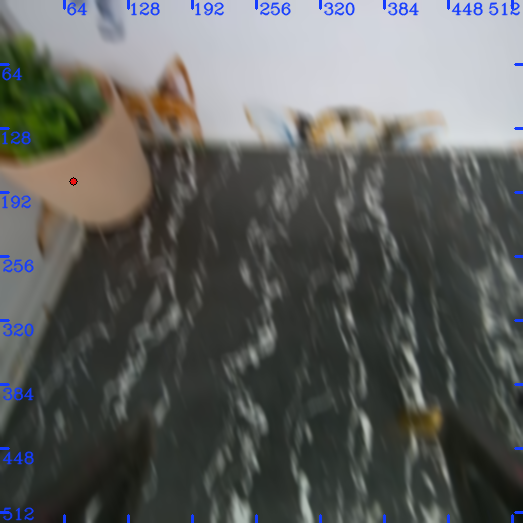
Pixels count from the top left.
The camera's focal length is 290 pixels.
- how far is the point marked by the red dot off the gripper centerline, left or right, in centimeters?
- left by 22.5 cm
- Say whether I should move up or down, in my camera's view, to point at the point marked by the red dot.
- up
